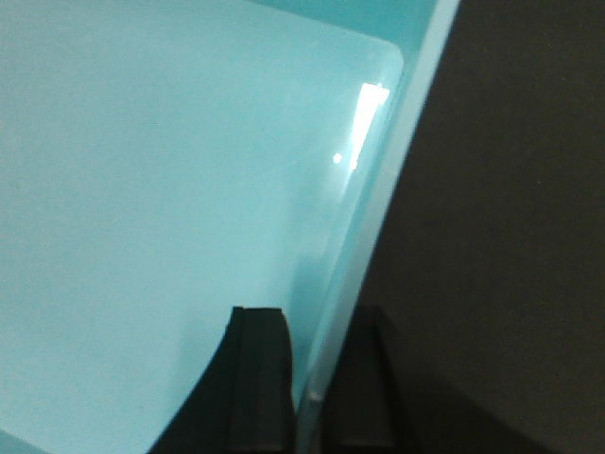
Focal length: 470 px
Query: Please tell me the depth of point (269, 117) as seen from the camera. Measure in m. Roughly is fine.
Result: 0.20 m.
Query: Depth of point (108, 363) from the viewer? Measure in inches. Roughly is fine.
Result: 8 in.
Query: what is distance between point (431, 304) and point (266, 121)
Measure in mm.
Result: 240 mm.
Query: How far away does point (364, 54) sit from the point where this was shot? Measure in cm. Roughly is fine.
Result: 20 cm.
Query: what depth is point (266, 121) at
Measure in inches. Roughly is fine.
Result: 8 in.
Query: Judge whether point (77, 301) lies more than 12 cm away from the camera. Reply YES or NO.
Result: YES.
